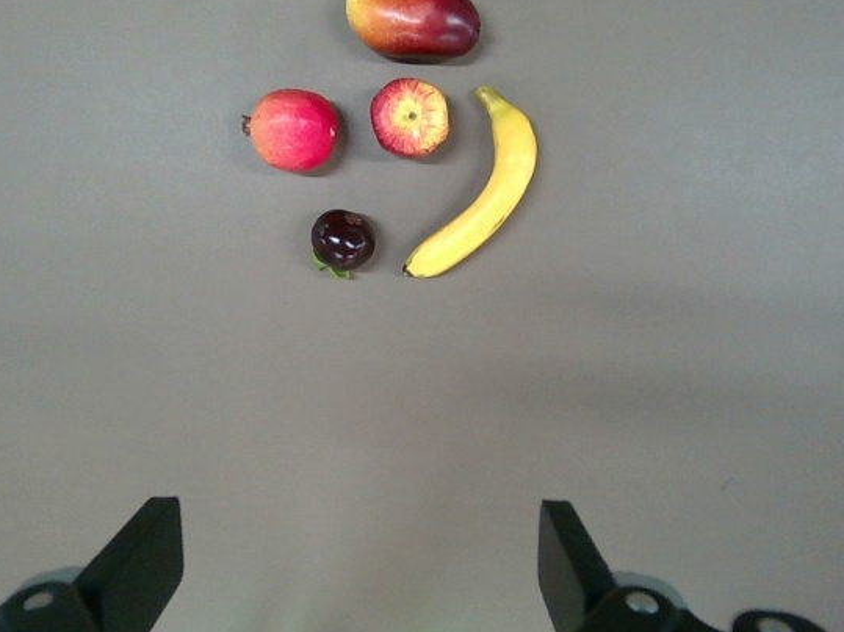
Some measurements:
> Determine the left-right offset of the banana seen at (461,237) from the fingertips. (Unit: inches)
2.7 inches right
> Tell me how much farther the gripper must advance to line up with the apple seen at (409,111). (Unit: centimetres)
38.1 centimetres
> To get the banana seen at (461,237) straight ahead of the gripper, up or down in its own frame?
up
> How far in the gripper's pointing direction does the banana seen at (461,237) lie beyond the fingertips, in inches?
16.3 inches
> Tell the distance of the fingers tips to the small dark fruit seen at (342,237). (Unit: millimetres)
418 millimetres
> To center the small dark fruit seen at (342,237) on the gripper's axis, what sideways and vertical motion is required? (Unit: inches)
1.7 inches left / 3.4 inches up
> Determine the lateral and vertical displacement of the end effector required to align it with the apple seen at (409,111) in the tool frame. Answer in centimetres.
2.0 centimetres right / 19.5 centimetres up
